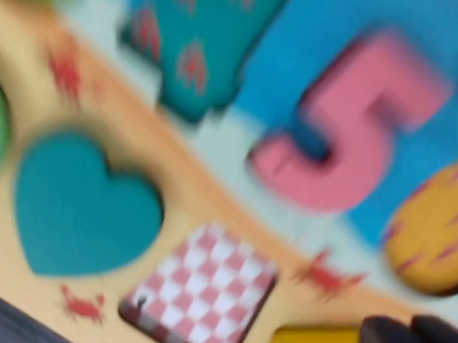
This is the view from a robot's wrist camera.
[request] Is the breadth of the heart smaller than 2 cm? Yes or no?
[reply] No
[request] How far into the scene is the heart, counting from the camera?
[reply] The depth is 16.4 cm.
